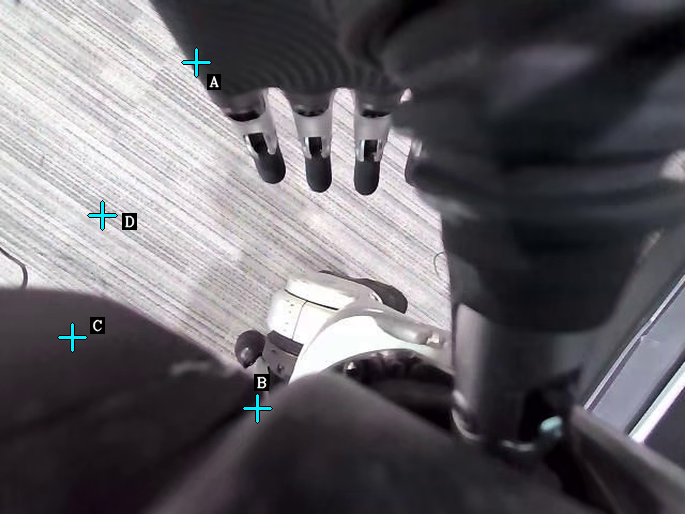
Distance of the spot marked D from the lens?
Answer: Maybe 56.2 cm.
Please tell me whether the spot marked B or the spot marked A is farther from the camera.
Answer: The spot marked A is the more distant one.
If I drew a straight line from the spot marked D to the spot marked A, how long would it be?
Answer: Close to 62.0 cm.
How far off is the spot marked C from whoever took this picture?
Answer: That's 5.6 cm.
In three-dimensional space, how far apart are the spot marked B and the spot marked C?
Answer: Best guess: 3.5 cm.
